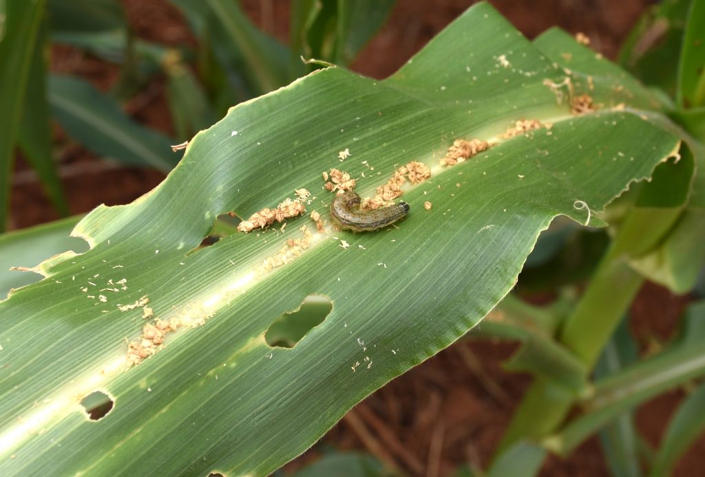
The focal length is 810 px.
- Checking: how far is the fall armyworm larva from my camera right now? I need it in inches. Round it.
- The distance between the camera and the fall armyworm larva comes out to 10 in.
- From the camera's point of view, how much farther is the green stem at (580, 341) than the spot at pixel (53, 284)? I need it in inches. Round it.
- The depth gap between the spot at pixel (53, 284) and the farther green stem at (580, 341) is 5 in.
- Measure the fall armyworm larva at (361, 218) to the green stem at (580, 341), straight line. I need it in inches. Round it.
- Taking depth into account, the fall armyworm larva at (361, 218) and the green stem at (580, 341) are 6 in apart.
- Depth-wise, the spot at pixel (38, 338) or the spot at pixel (460, 165): which comes first?
- In the depth comparison of the spot at pixel (38, 338) and the spot at pixel (460, 165), the closer one is the spot at pixel (38, 338).
